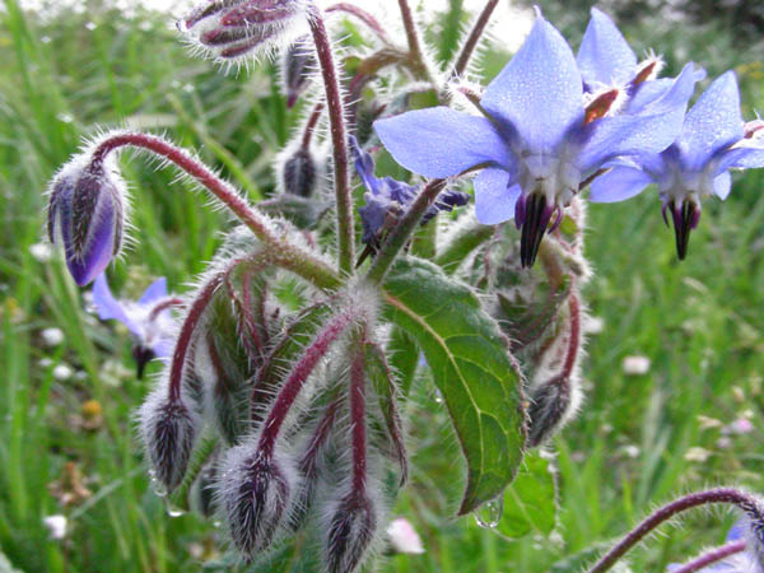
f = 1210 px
The straight-line distance between the bristly stem located at (338, 143) and the black stamen cone located at (534, 228) is 26mm.
From where the picture was taken, the green leaf located at (464, 372) is about 125mm away.
The straight-line distance between the borage flower located at (530, 138) and the blue petal located at (442, 141) is 8mm.
Looking through the camera, pixel (537, 205) is about 113mm away.
The Euclidean distance from pixel (408, 143) to the green leaf located at (464, 372) measures 28mm.
The 3D distance between pixel (549, 308) and pixel (537, 205) comes to 23mm.
